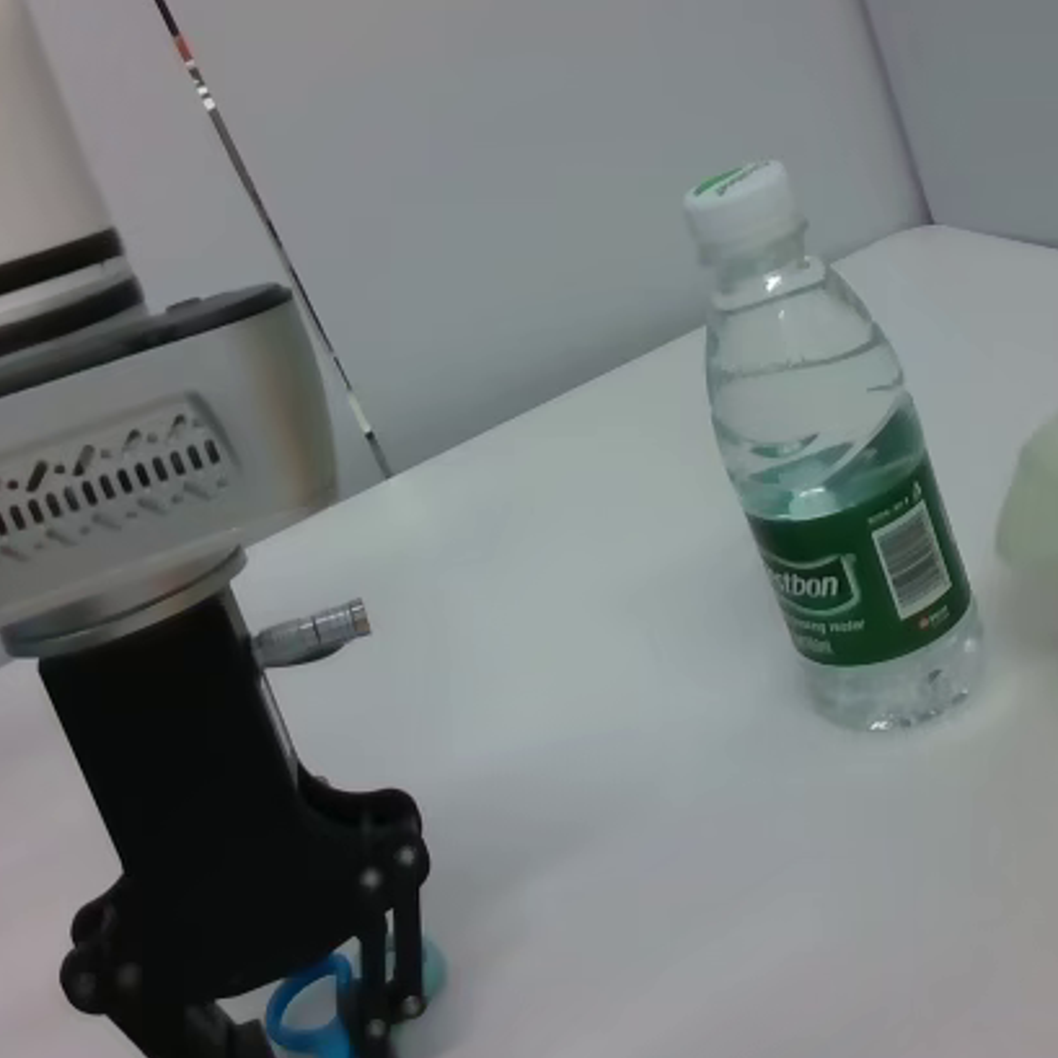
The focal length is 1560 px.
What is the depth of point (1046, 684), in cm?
48.9
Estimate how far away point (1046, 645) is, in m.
0.508
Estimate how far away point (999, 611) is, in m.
0.534
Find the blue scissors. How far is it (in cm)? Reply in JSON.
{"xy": [332, 1033], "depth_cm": 45.1}
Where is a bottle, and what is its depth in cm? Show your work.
Pixel: (834, 469)
Edge pixels: (729, 174), (919, 721)
Size in pixels = sqrt((919 - 729)^2 + (721 - 174)^2) = 579 px
Real size ≈ 18.1 cm
Depth = focal length * real size / size in pixels = 1560 * 18.1 / 579 = 48.8 cm
